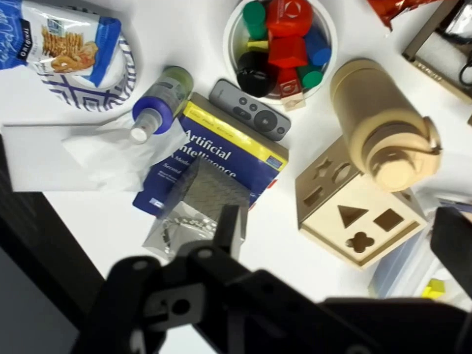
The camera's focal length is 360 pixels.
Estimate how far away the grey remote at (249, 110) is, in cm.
58.4
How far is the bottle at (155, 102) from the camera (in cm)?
42.6
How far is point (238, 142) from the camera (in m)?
0.576
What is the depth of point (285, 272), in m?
0.804
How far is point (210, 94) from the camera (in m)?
0.571
